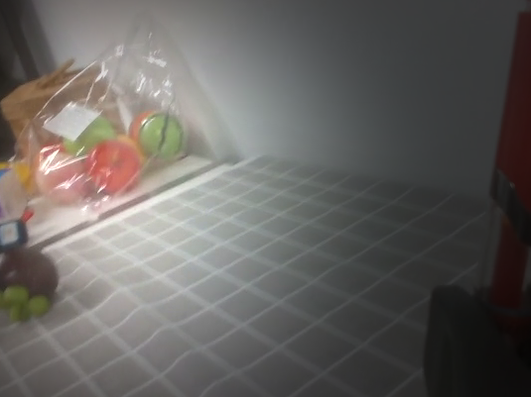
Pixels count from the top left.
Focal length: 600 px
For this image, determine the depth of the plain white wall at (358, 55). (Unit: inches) 22.9 inches
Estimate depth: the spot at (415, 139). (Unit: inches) 22.2 inches
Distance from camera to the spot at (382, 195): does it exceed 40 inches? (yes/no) no
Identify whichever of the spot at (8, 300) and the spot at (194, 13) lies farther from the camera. the spot at (194, 13)
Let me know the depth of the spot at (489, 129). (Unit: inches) 19.4 inches
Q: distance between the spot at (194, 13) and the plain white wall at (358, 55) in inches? 11.8 inches
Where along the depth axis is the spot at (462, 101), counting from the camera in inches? 19.8 inches
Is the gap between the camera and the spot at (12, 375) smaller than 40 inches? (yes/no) yes
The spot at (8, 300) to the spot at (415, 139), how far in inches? 15.2 inches
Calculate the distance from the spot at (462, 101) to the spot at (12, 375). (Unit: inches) 16.0 inches
